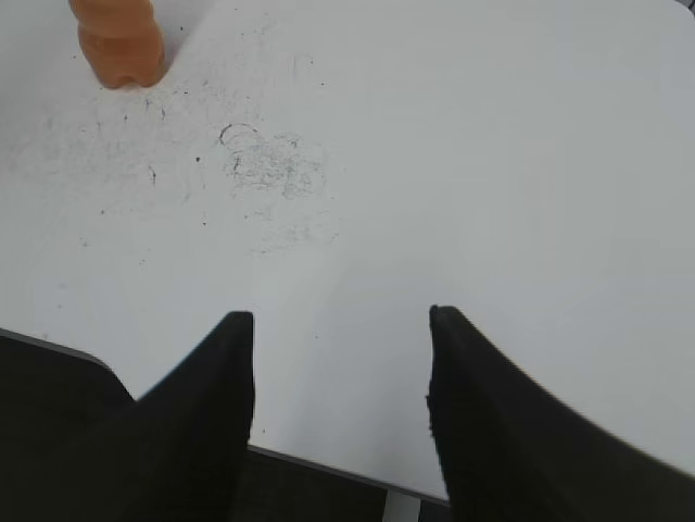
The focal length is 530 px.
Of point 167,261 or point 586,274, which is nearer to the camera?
point 167,261

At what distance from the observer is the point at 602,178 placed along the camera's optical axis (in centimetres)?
44.4

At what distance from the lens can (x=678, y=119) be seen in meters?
0.495

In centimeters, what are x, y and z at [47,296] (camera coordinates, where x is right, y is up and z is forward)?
(-18.7, -3.4, 33.3)

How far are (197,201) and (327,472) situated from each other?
203mm

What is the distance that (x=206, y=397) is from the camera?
83 mm

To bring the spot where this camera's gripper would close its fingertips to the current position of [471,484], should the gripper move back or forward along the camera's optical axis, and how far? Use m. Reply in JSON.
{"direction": "back", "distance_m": 0.032}

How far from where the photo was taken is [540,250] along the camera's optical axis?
39.8 centimetres

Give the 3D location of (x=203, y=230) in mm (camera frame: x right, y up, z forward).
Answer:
(-102, 8, 372)

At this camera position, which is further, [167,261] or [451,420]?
[167,261]

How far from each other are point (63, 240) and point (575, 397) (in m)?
0.347

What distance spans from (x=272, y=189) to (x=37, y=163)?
166 mm

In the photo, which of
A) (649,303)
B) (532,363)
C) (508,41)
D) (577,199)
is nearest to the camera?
(532,363)

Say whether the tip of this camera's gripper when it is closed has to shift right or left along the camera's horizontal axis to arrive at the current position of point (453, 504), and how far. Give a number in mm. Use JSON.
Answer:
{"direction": "right", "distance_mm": 21}

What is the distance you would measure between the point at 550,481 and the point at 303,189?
0.352m

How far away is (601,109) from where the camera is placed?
0.489 metres

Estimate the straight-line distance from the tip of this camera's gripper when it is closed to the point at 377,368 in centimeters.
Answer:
22.2

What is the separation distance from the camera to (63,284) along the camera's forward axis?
338mm

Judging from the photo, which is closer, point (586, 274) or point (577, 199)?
point (586, 274)

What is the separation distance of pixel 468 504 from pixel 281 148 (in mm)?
358

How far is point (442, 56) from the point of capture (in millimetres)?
503

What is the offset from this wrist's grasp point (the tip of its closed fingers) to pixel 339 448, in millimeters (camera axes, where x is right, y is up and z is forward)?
(-5, -94, 186)

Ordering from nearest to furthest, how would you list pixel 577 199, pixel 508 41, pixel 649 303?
1. pixel 649 303
2. pixel 577 199
3. pixel 508 41

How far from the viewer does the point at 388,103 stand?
1.515 ft

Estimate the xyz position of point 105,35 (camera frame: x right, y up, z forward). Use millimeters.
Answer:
(-173, 145, 380)

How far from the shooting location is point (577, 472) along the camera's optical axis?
63 mm

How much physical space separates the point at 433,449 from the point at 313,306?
0.376ft
